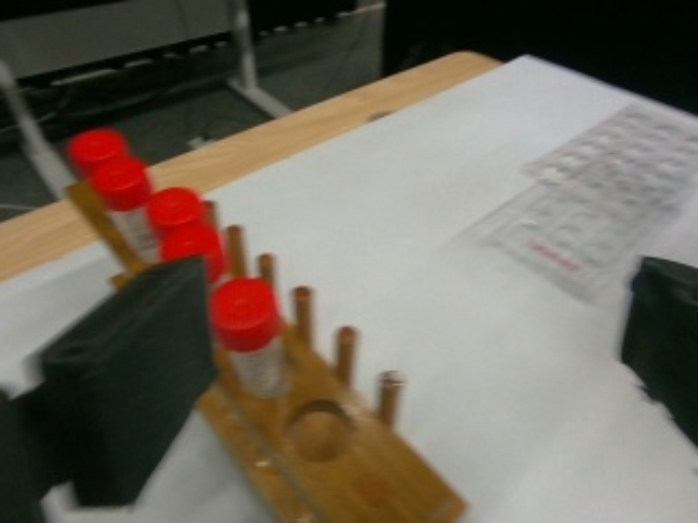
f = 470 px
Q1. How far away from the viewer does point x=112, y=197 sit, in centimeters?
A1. roughly 18.1 cm

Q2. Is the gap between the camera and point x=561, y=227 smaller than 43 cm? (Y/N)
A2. Y

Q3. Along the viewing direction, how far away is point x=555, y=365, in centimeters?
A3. roughly 27.9 cm

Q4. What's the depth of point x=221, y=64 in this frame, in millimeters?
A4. roughly 2023 mm

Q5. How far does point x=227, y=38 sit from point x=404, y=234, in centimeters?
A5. roughly 209.6 cm

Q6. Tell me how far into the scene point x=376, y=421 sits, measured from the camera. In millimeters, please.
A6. roughly 162 mm

